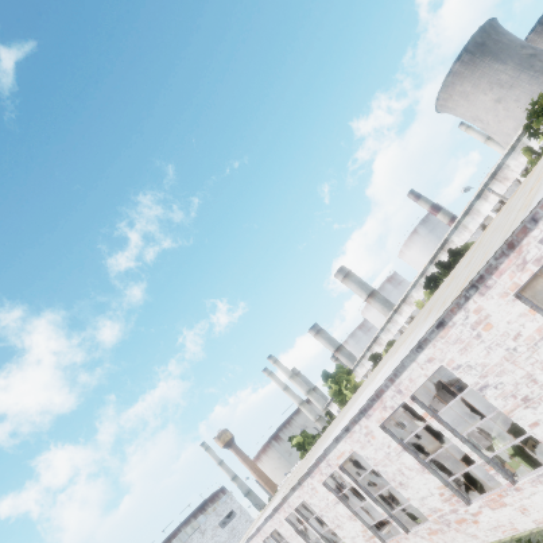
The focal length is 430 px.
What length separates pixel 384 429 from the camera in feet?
41.9

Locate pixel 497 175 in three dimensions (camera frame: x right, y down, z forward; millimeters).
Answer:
(20323, -8297, 40184)

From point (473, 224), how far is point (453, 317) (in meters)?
38.0

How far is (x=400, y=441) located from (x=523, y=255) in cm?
715

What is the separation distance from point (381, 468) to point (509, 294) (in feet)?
26.2

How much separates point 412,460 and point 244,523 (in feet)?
184

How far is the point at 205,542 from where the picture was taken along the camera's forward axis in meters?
56.0

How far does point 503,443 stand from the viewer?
433 inches

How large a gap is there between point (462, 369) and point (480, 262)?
2.55 metres

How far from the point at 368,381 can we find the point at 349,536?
657cm

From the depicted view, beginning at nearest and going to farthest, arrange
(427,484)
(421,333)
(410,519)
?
(421,333)
(427,484)
(410,519)

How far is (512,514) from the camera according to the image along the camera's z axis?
10691 mm

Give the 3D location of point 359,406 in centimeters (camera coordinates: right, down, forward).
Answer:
(283, 444, 1368)

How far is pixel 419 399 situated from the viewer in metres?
11.4

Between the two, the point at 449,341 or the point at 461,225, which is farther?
the point at 461,225

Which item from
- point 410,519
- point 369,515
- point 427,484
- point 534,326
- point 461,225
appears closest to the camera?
point 534,326

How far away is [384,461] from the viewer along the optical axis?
13337 millimetres

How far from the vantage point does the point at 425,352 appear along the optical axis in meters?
10.4

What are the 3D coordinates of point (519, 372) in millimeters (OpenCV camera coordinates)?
(5157, 2157, 8921)

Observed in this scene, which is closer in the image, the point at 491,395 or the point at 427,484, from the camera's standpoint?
the point at 491,395

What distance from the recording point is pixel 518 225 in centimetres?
754

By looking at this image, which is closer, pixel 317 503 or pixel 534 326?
pixel 534 326

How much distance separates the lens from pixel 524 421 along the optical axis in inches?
367
